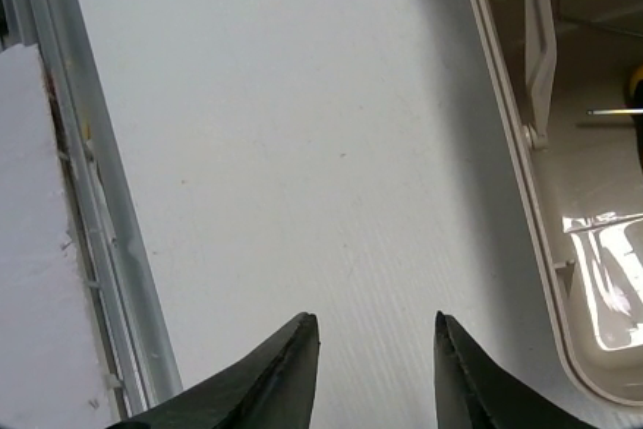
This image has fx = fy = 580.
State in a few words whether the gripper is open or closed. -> It is open.
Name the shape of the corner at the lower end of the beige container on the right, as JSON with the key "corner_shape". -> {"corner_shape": "rounded"}
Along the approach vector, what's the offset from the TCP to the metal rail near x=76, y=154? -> Approximately 21.3 centimeters
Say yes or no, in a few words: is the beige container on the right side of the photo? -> Yes, it is.
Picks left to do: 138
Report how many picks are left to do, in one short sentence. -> There are 138 picks left to do.
